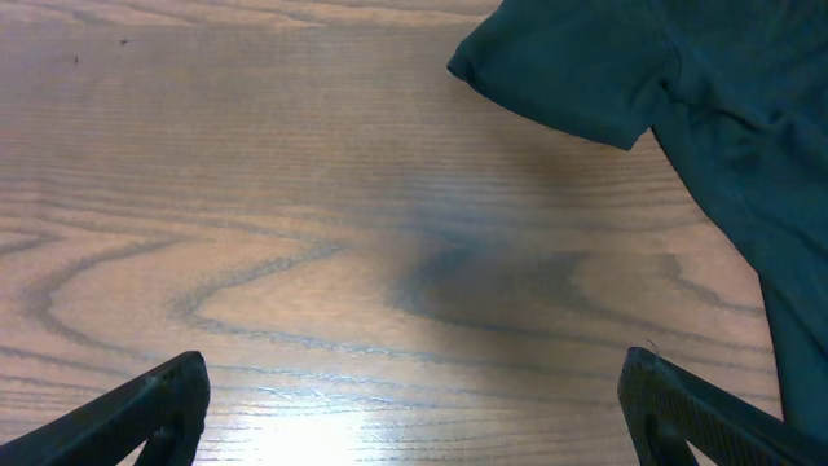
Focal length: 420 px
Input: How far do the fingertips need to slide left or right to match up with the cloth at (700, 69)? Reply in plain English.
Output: The side offset from the fingertips to the cloth works out to 200 mm right.
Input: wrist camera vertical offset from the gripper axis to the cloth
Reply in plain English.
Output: Viewed through the wrist-mounted camera, the cloth is displaced vertically from the gripper's boresight by 54 mm up.
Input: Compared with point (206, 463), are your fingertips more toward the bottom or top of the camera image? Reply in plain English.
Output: The fingertips are nearer the top of the camera image than point (206, 463).
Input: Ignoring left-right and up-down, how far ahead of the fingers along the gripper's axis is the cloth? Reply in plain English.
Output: In the pointing direction, the distance still to close between the jaws and the cloth is 239 mm.
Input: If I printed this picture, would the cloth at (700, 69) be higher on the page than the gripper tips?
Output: Yes.
